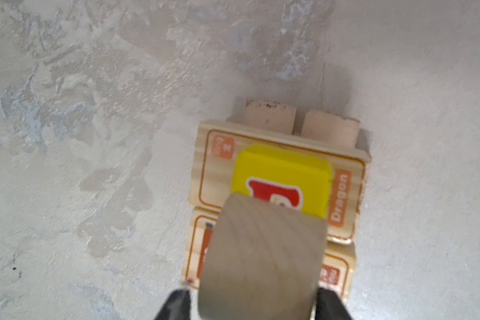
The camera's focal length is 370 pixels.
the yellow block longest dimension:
2.8 centimetres
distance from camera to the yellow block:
10.9 centimetres
